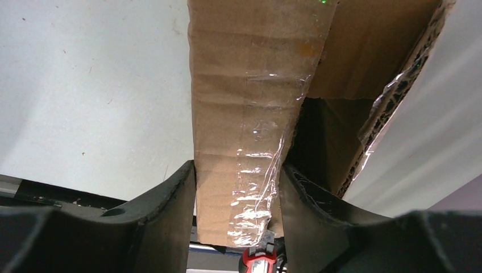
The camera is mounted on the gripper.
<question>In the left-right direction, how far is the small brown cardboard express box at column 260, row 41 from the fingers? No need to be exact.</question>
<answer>right by 1 cm</answer>
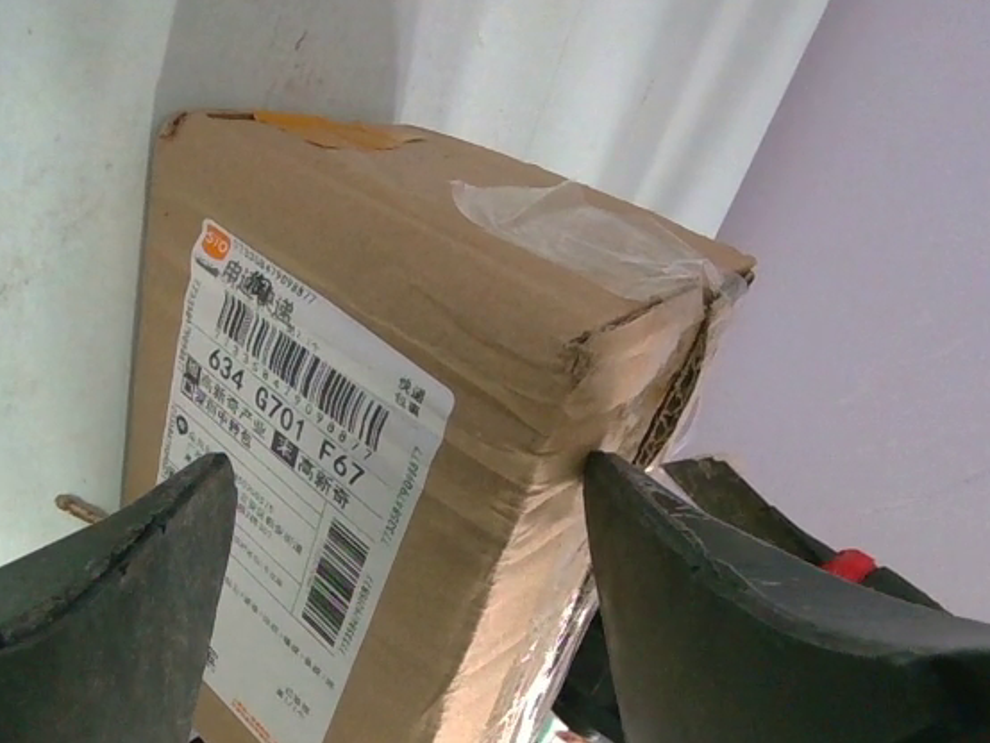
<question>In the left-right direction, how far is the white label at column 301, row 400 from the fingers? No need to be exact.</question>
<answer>left by 2 cm</answer>
